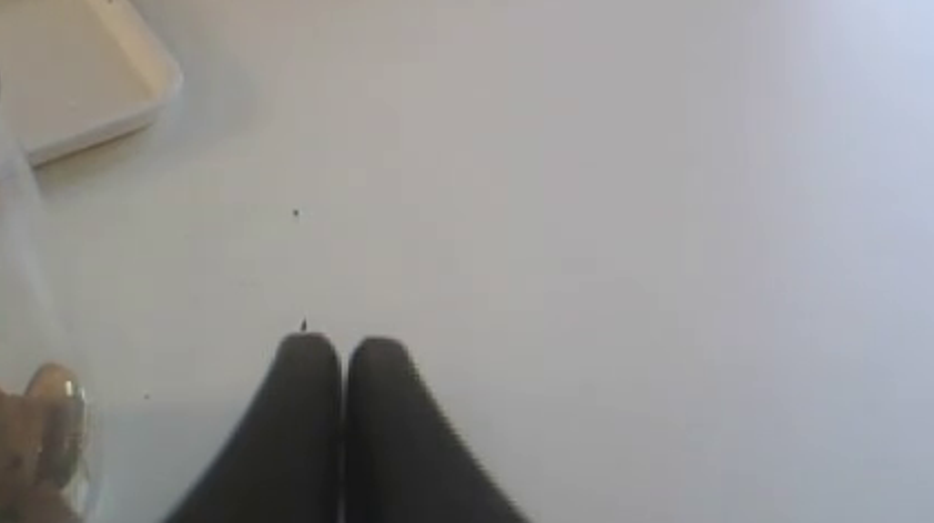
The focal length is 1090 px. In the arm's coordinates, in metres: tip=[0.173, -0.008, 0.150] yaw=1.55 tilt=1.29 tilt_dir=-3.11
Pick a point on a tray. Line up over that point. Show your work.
Tray: at (78, 49)
Spot straight below the gripper: below the image
Error right in the image: about -0.144 m
Error up in the image: about 0.377 m
Image right, in the arm's axes = (cos(yaw), sin(yaw)) = (cos(1.55), sin(1.55)) = (0.021, 1.000)
Image up, in the arm's axes = (-sin(yaw), cos(yaw)) = (-1.000, 0.021)
Move = error right * image right + error up * image up = -0.144 * (0.021, 1.000) + 0.377 * (-1.000, 0.021) = (-0.380, -0.136) m
New position = tip + move = (0.173, -0.008) + (-0.380, -0.136) = (-0.207, -0.144) m
Distance to move = sqrt((-0.380)^2 + (-0.136)^2) = 0.404 m
Lined up before the move (within 0.02 m)? 0.404 >= 0.02, so no
